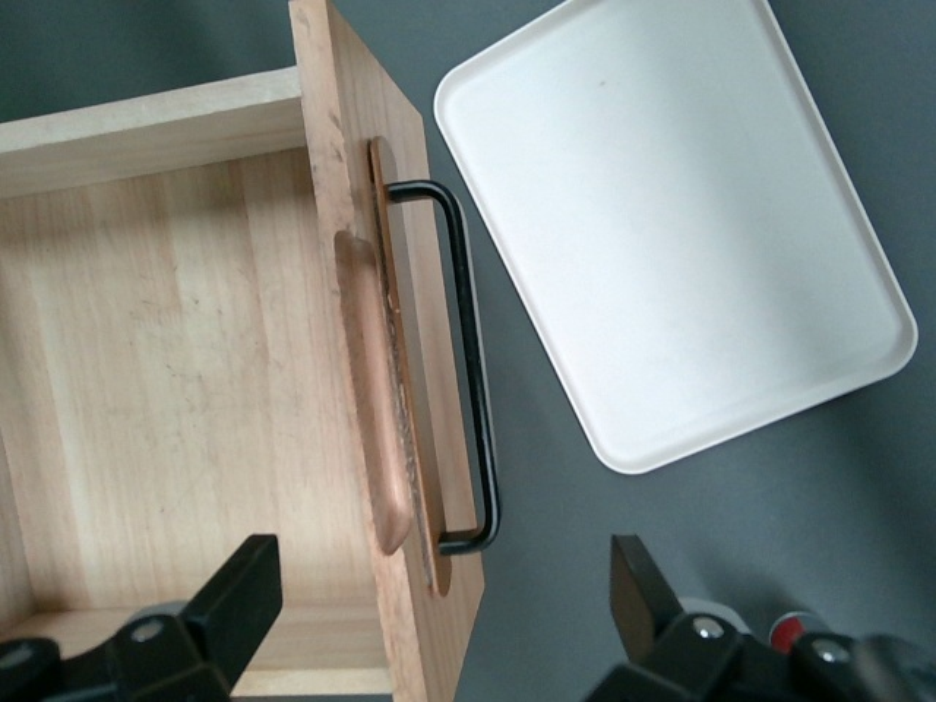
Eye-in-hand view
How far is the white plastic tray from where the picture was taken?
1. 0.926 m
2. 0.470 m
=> 2
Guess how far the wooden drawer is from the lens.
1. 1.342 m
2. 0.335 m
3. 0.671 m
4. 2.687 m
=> 2
